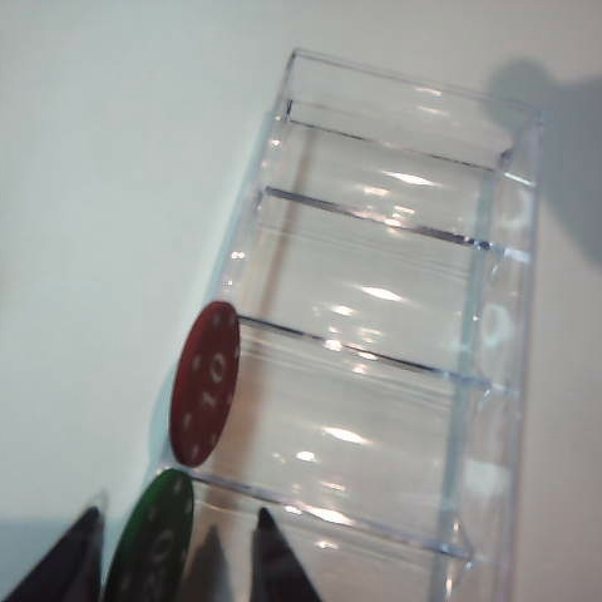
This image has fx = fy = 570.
Lateral shift needed to align the end effector with the green chip at [148, 563]? left: 0.7 cm
How far does the arm still need to advance before the fingertips are even with the red chip at [210, 358]? approximately 3.8 cm
Q: lateral offset of the red chip at [210, 358] from the end effector's fingertips. right: 0.4 cm
Vertical misalignment, gripper frame, to the green chip at [148, 563]: how much and which way? down: 1.6 cm
